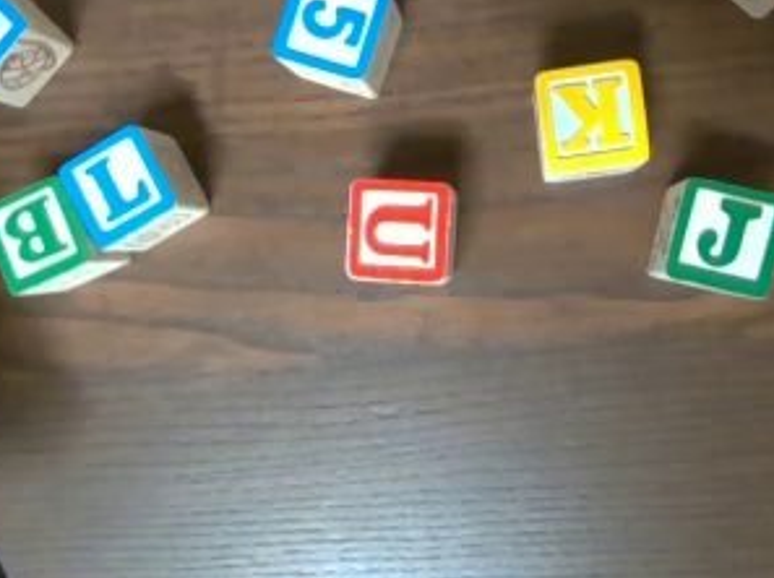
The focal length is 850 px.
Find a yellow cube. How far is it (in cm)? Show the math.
Pixel: (590, 95)
Opposite edges: (584, 65), (598, 176)
Apparent size = √((598 - 584)² + (176 - 65)²) = 112 px
True size ≈ 3.2 cm
Distance = focal length · true size / apparent size = 850 · 3.2 / 112 = 24.3 cm
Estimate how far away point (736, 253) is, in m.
0.240
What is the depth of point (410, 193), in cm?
25.1
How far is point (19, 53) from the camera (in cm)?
27.1
